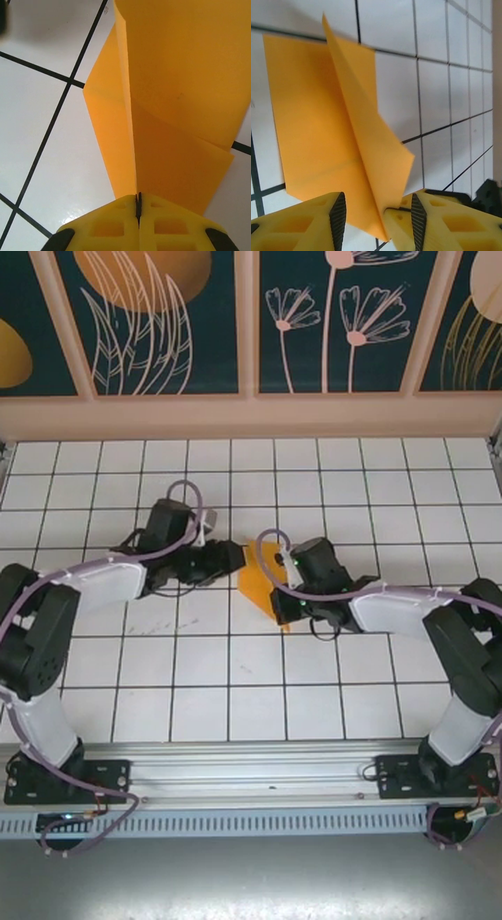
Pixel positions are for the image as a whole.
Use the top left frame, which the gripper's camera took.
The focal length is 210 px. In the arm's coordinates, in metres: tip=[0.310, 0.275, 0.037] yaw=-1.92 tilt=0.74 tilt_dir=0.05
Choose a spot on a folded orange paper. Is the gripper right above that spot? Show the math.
Folded orange paper: pixel (188, 79)
Going straight down, the gripper lands at: (155, 199)
Offset right in the image ≈ 0.024 m
Offset up in the image ≈ 0.066 m
Image right, in the arm's axes = (cos(yaw), sin(yaw)) = (cos(-1.92), sin(-1.92)) = (-0.342, -0.940)
Image up, in the arm's axes = (-sin(yaw), cos(yaw)) = (0.940, -0.342)
Move = offset right · image right + offset up · image up = 0.024 · (-0.342, -0.940) + 0.066 · (0.940, -0.342) = (0.054, -0.045) m
New position = tip + move = (0.310, 0.275) + (0.054, -0.045) = (0.364, 0.230) m
Length of the move = √(0.054² + (-0.045)²) = 0.070 m
Lined up (within 0.02 m)? 0.070 ≥ 0.02, so no
